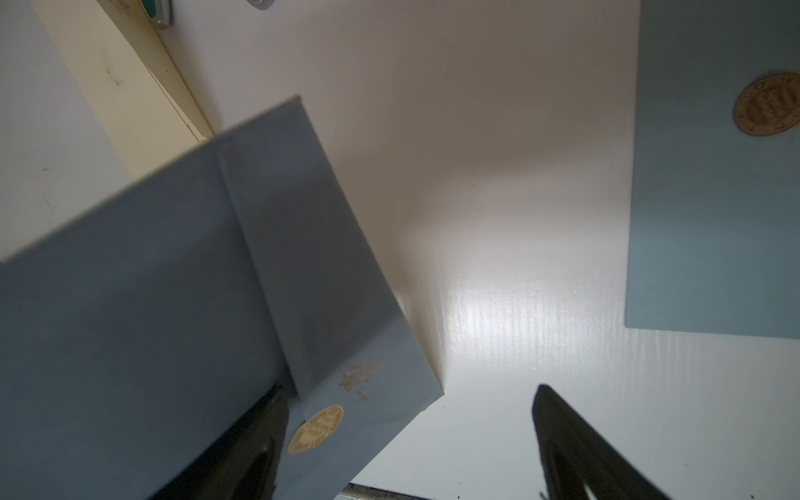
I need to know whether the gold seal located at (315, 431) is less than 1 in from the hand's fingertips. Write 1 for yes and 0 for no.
0
